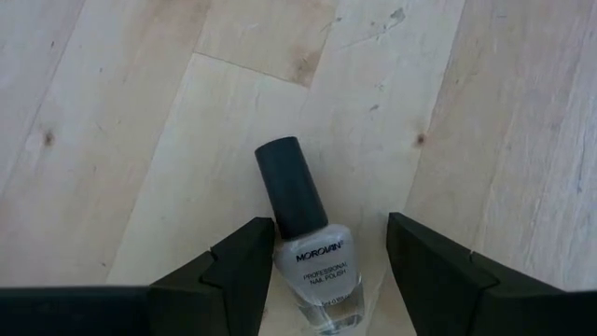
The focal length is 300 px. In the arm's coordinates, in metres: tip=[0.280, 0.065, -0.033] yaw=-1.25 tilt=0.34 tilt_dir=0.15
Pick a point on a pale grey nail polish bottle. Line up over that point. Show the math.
Pale grey nail polish bottle: at (317, 266)
Where the gripper would land: (328, 223)
Gap right in the picture: about -0.007 m
Gap up in the picture: about -0.007 m
Picture right, in the arm's axes = (cos(yaw), sin(yaw)) = (cos(-1.25), sin(-1.25)) = (0.315, -0.949)
Picture up, in the arm's axes = (-sin(yaw), cos(yaw)) = (0.949, 0.315)
Move = gap right * picture right + gap up * picture up = -0.007 * (0.315, -0.949) + (-0.007) * (0.949, 0.315) = (-0.009, 0.004) m
New position = tip + move = (0.280, 0.065) + (-0.009, 0.004) = (0.271, 0.069) m
Length of the move = sqrt((-0.009)^2 + 0.004^2) = 0.010 m
Already lined up (within 0.02 m)? 0.010 < 0.02, so yes
